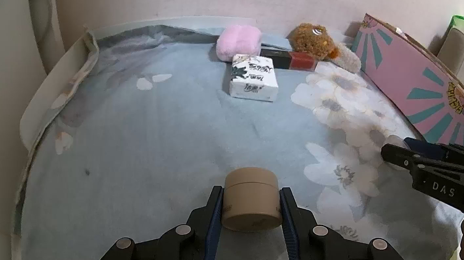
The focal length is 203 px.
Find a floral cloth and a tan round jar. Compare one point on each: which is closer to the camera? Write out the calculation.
Floral cloth: at (136, 137), depth ~ 15.9 cm
Tan round jar: at (252, 203), depth ~ 10.1 cm
Compare the depths: 10.1 < 15.9
Closer to the camera: tan round jar
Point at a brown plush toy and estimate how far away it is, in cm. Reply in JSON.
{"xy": [313, 40], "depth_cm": 29.1}
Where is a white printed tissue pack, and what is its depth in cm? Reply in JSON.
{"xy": [253, 82], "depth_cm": 20.2}
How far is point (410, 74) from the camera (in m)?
0.24
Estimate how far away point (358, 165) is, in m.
0.18
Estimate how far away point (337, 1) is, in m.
0.27
